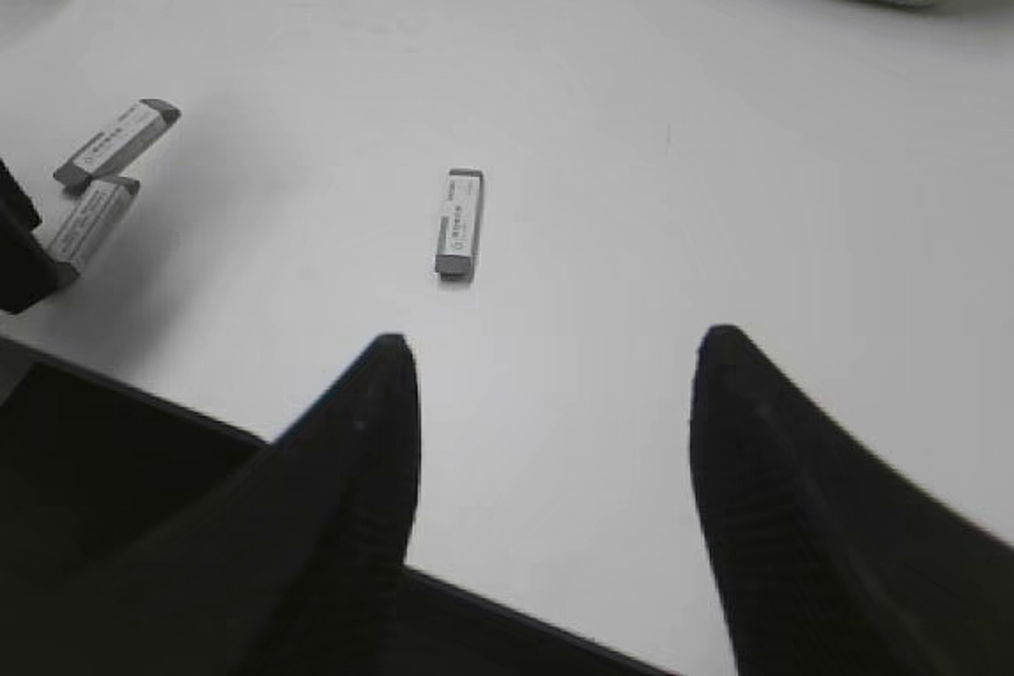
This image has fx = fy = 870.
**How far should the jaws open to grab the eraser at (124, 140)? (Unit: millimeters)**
20 mm.

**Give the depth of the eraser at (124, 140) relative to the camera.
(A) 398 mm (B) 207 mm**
A

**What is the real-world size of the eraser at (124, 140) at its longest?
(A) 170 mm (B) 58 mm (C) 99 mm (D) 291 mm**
B

